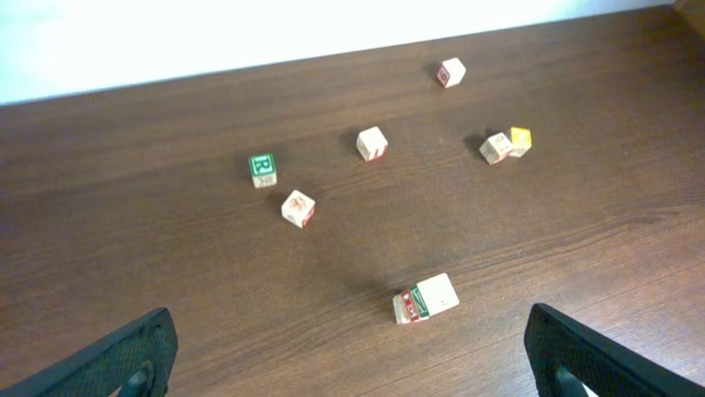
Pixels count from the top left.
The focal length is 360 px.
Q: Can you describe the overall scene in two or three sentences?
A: Several small cubes, some with letters or coloured faces, are scattered across a dark brown wood-grain surface. Two dark gripper fingers reach in from the lower left and lower right. A bright, pale area runs along the top of the view.
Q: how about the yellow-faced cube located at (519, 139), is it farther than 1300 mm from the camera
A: No
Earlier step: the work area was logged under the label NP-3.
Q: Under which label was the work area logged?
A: The work area was logged under the label NP-3.
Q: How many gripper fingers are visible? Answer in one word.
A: Two
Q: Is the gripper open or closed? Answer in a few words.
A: It is open.
